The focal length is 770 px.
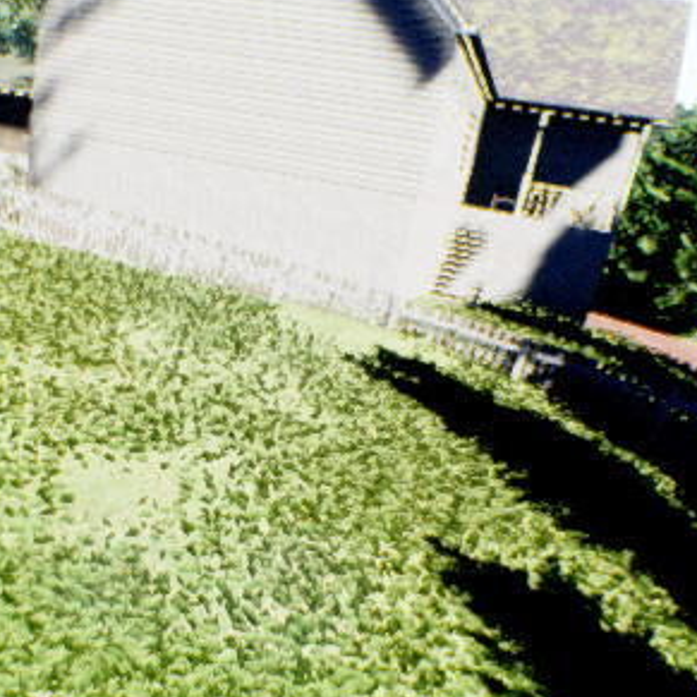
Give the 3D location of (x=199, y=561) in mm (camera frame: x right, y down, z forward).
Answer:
(-1180, 1689, 5798)

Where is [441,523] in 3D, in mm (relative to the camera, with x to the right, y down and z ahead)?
(933, 1852, 8093)

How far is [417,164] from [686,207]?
2412 cm

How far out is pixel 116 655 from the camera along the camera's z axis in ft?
14.3

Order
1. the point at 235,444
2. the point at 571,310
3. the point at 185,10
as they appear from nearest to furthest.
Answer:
the point at 235,444
the point at 185,10
the point at 571,310

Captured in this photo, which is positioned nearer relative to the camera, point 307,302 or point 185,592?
point 185,592

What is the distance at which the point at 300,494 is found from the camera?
758cm

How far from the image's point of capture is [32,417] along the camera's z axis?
7.36 m

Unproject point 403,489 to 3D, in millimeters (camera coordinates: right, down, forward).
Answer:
(575, 1613, 8673)

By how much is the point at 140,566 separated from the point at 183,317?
26.7ft

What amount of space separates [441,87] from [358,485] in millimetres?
11876

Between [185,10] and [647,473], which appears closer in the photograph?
[647,473]

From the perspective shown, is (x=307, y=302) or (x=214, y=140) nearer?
(x=307, y=302)

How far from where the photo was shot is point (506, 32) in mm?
29305

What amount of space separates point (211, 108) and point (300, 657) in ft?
52.7

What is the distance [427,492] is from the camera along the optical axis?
29.2 ft

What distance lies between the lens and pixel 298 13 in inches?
711

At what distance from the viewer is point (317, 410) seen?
993 centimetres

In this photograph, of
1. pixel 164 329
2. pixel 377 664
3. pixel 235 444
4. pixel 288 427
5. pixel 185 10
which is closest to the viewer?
pixel 377 664

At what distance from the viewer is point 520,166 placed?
29.6 meters

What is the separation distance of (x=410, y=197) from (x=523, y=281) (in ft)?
34.8

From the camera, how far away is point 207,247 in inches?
685

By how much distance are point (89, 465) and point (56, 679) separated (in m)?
2.91
